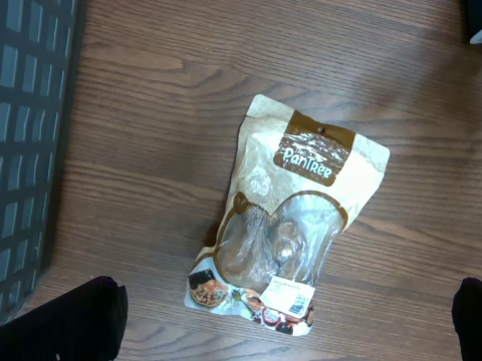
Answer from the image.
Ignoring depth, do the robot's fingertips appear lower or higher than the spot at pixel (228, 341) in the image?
higher
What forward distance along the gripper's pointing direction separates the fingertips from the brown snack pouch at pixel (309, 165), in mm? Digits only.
235
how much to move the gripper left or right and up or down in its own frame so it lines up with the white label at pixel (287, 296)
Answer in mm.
10 right, 176 down
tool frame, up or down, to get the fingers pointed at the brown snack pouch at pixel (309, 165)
down
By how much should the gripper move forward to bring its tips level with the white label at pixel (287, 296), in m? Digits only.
0.173
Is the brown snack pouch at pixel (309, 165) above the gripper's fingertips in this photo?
yes
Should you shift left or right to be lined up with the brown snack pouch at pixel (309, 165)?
right
